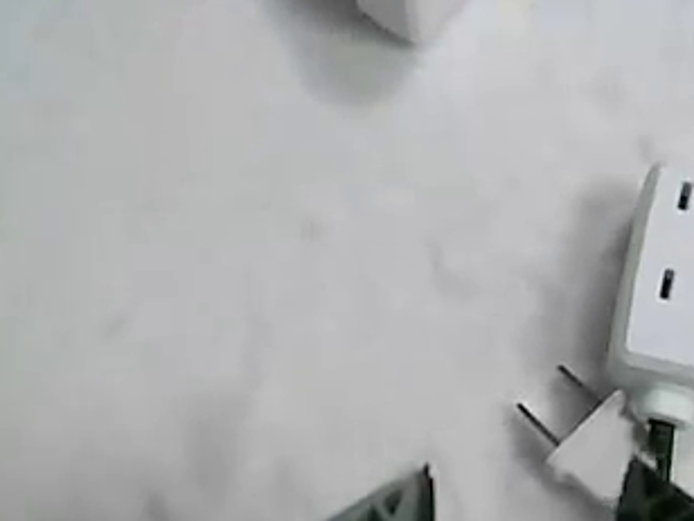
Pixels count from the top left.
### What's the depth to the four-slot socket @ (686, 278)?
19.7 centimetres

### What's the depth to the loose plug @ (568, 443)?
19.7 centimetres

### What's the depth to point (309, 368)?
21.3 centimetres

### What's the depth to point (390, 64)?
22.2 centimetres

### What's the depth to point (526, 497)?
19.9 centimetres

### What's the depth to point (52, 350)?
22.4 centimetres

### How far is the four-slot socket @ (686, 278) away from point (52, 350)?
13.2 centimetres

